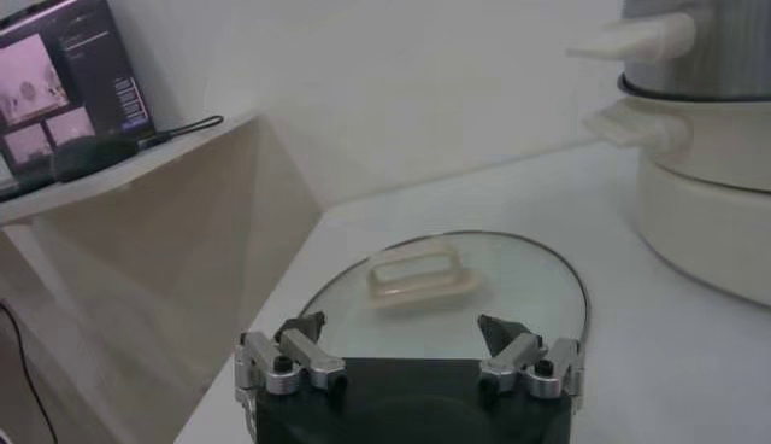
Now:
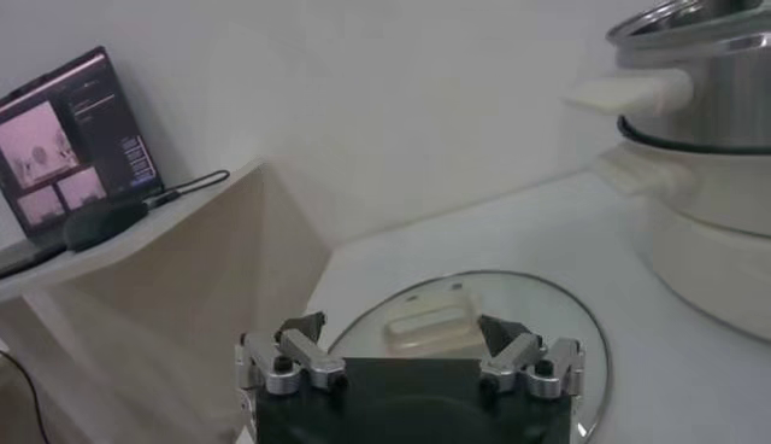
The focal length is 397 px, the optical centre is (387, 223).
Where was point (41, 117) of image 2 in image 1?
[29, 51]
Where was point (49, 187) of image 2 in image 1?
[38, 125]
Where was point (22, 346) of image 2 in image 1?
[6, 285]
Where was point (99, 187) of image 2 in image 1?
[89, 128]
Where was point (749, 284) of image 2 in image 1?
[730, 240]
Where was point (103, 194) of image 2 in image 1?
[92, 135]
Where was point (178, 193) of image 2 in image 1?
[171, 135]
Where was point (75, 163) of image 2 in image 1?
[65, 102]
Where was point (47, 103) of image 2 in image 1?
[36, 36]
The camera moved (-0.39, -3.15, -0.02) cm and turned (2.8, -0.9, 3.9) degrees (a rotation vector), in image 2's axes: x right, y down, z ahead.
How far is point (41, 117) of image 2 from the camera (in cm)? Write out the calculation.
Same point in image 1: (29, 51)
Lens distortion: small
With the camera's turn undone = (29, 51) rotated by (-2.8, 0.9, -3.9) degrees = (37, 99)
Shift in y = 99 - 117 = -18 px
Pixels from centre = 99 - 223 = -124 px
Depth = (focal length * move down - pixels from centre * move ahead) / shift = (397 * (-3.15) - (-124) * (-0.02)) / (-18) = (-1250.55 - 2.48) / (-18) = -1253.03 / (-18) = 69.6 cm
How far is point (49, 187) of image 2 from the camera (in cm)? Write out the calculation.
Same point in image 1: (38, 125)
Lens distortion: small
With the camera's turn undone = (38, 125) rotated by (-2.8, 0.9, -3.9) degrees = (47, 170)
Shift in y = 170 - 187 = -17 px
Pixels from centre = 170 - 223 = -53 px
Depth = (focal length * move down - pixels from centre * move ahead) / shift = (397 * (-3.15) - (-53) * (-0.02)) / (-17) = (-1250.55 - 1.06) / (-17) = -1251.61 / (-17) = 73.6 cm
